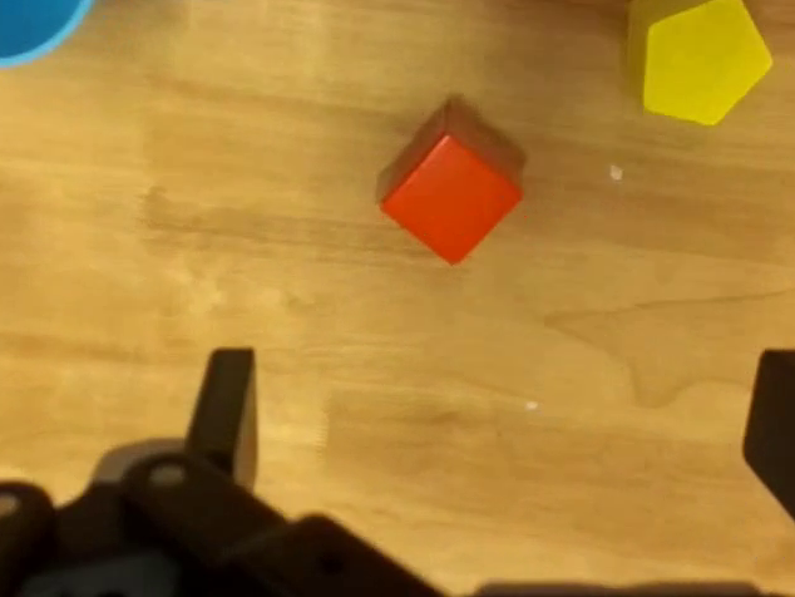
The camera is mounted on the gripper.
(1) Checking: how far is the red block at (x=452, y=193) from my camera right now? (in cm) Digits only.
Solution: 31.4
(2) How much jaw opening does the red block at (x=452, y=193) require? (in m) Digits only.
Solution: 0.042
